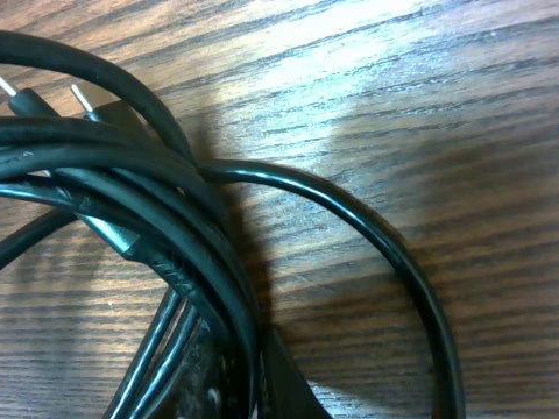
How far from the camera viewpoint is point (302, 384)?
6.6cm

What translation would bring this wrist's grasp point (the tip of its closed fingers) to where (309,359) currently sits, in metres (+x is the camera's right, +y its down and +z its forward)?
(0.014, 0.004, 0.002)

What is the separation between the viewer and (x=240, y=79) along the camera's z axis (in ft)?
0.293

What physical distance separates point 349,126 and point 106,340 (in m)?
0.095

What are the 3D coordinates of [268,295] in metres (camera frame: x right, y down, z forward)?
(-0.003, 0.022, 0.097)

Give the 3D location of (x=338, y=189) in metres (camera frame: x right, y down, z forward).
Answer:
(0.013, -0.005, 0.087)

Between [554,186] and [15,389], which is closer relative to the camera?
[554,186]

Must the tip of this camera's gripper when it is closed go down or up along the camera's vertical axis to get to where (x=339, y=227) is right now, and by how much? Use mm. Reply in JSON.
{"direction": "up", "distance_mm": 30}

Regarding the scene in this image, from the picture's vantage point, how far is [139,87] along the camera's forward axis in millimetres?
81

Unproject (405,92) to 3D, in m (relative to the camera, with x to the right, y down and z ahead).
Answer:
(0.026, -0.025, 0.081)

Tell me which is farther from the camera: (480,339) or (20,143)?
(480,339)

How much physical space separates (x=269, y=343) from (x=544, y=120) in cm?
7.1

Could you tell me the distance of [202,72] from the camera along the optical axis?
91mm

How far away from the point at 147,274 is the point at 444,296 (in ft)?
0.251

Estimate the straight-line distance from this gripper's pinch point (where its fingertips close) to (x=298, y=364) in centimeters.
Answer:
1.3

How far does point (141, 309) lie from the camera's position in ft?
0.354

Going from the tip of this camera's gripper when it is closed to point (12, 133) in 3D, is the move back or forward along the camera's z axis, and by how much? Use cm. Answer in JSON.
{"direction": "back", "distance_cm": 3.2}

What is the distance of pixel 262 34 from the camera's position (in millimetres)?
86

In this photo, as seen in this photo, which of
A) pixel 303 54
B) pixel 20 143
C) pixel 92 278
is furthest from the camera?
pixel 92 278

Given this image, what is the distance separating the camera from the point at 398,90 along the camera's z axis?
0.267ft

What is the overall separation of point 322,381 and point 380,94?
0.233 feet

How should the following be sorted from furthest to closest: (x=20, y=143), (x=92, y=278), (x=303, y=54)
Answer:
(x=92, y=278) > (x=303, y=54) > (x=20, y=143)

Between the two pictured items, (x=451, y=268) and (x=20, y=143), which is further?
(x=451, y=268)

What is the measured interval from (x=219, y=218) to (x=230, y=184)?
11mm

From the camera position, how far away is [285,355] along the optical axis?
7.7 cm

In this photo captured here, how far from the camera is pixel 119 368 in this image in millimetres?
114

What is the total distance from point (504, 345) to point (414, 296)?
2.2 centimetres
